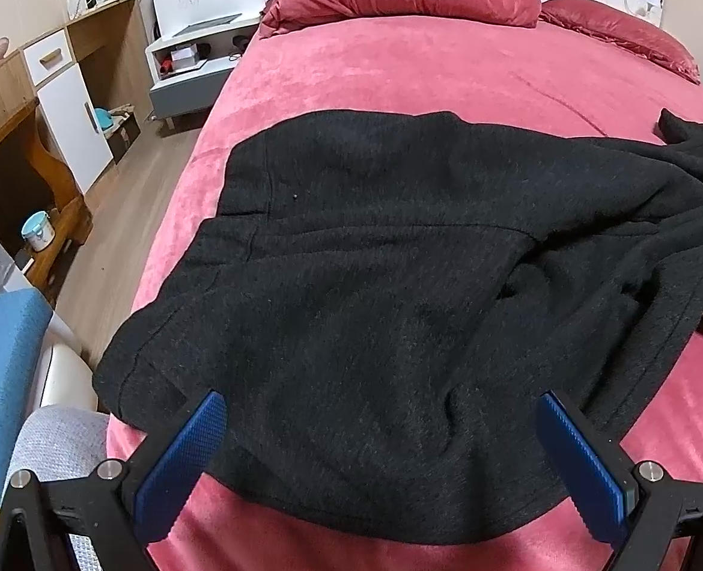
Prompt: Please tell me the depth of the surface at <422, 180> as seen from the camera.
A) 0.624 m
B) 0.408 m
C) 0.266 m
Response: C

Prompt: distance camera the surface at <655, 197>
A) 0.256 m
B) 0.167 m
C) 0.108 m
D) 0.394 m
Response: A

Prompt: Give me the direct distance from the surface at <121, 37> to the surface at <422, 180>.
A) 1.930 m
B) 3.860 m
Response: A

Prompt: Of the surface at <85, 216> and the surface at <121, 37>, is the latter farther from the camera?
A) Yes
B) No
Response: A

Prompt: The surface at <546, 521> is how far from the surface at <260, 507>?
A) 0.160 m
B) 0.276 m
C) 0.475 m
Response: A

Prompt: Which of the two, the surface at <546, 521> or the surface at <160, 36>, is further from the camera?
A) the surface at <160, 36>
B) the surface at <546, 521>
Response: A

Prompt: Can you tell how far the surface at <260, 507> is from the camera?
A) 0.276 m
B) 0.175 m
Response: B

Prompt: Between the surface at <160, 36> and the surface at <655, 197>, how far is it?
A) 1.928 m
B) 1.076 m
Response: A

